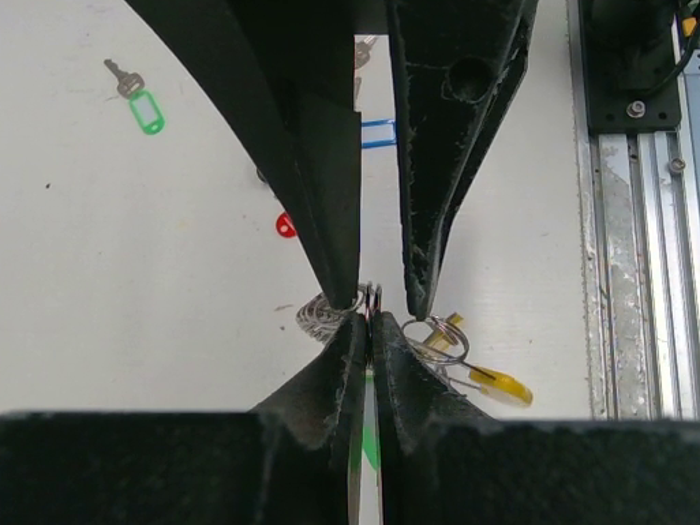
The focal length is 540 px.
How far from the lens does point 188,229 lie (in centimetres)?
46.2

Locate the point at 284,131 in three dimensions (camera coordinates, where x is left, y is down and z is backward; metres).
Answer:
(0.013, -0.026, -0.107)

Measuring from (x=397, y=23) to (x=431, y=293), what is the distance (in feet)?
0.250

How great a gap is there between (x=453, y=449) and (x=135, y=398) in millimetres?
452

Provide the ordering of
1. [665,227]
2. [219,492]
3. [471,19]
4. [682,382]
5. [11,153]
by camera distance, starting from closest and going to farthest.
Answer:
[219,492]
[471,19]
[682,382]
[665,227]
[11,153]

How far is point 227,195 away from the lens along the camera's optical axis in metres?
0.463

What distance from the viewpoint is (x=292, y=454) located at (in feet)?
0.131

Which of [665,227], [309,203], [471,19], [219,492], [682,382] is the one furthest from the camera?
[665,227]

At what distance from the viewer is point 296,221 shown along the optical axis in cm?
12.9

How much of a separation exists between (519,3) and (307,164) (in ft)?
0.181

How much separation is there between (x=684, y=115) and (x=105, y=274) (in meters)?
0.497

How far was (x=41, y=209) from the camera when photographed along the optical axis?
1.616ft

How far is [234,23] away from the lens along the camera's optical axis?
0.283ft

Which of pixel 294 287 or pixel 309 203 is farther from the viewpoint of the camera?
pixel 294 287

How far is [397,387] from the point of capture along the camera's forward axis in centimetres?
9.0

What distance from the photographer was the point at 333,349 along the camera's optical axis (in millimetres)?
112

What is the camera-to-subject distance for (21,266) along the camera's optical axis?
48.3 cm

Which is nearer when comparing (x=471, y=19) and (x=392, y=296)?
(x=471, y=19)

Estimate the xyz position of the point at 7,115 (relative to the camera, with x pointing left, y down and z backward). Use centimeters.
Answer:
(33.0, -14.2, -52.4)

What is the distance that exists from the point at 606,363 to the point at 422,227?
32.1cm

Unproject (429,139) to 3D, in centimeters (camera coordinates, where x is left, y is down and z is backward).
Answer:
(-1.5, -2.3, -10.2)

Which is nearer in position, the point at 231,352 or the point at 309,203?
the point at 309,203

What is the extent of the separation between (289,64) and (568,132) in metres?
0.377
